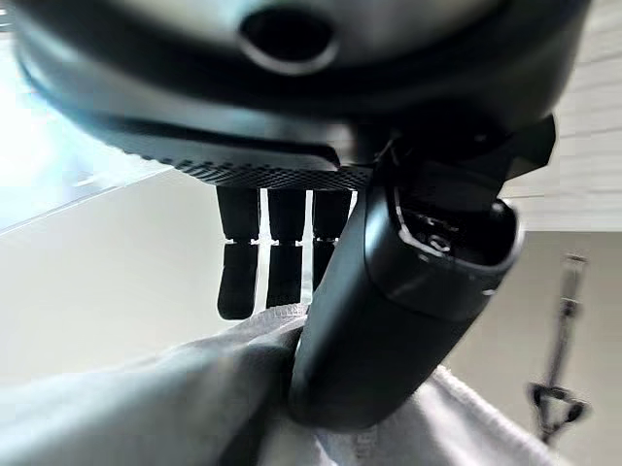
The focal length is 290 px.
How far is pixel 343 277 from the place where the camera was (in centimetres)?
8.4

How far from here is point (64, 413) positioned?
0.256 ft

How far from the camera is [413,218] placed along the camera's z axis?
7.1 centimetres

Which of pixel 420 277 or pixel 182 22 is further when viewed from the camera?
pixel 420 277

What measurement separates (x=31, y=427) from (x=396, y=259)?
103mm

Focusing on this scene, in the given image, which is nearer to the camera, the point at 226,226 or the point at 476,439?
the point at 476,439

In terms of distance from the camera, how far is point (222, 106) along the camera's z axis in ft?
0.174

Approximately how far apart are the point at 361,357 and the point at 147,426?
0.203 feet

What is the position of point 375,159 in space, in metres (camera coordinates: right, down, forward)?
(0.012, -0.020, 0.070)

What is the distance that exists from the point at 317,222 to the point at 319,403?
0.084 metres

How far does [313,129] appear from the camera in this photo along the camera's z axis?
0.202 feet

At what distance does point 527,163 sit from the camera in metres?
0.069

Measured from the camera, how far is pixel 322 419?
0.101m

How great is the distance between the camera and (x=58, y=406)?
0.264ft

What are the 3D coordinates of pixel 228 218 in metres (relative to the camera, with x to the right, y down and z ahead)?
(-0.048, -0.013, 0.147)

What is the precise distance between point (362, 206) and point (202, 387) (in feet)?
0.246

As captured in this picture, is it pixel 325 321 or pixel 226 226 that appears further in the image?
pixel 226 226
